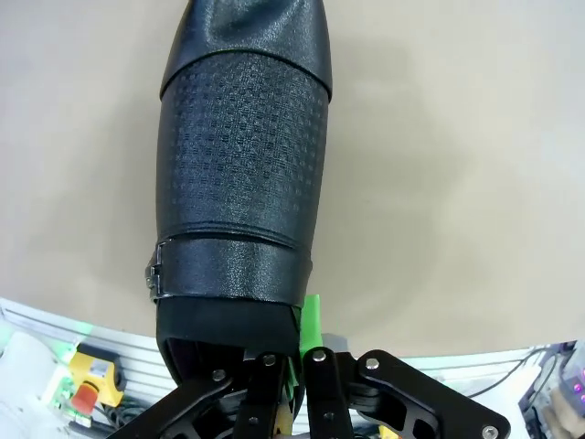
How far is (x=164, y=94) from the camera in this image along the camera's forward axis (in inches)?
5.27

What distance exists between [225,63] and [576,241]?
29.6 cm

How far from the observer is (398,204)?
0.196 metres

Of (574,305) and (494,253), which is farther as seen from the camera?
(574,305)

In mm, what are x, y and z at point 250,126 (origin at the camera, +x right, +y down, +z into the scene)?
(-17, -38, 123)

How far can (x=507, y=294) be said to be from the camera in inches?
9.10

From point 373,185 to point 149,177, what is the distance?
0.135m

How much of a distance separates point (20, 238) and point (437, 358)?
0.540 m

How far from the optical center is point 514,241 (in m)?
0.210

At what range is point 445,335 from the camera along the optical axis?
0.808 ft

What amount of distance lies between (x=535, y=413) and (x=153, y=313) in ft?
9.587

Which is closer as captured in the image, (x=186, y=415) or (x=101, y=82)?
(x=186, y=415)

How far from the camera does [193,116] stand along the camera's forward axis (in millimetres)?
124

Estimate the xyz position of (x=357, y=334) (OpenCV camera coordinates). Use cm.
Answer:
(4.8, 8.3, 24.1)

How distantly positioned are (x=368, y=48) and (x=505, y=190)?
130 mm

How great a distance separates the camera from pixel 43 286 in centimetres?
22.3

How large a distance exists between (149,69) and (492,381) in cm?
64.0

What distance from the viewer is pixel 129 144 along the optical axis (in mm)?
178

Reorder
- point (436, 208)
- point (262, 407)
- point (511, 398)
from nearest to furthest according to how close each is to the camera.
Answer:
point (262, 407), point (436, 208), point (511, 398)

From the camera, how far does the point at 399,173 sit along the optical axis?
0.617 ft

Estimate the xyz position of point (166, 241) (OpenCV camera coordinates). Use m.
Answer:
(-0.048, 0.006, 0.118)

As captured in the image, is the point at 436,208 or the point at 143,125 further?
the point at 436,208

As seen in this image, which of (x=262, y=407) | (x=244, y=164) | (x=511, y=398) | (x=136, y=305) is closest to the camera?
(x=262, y=407)
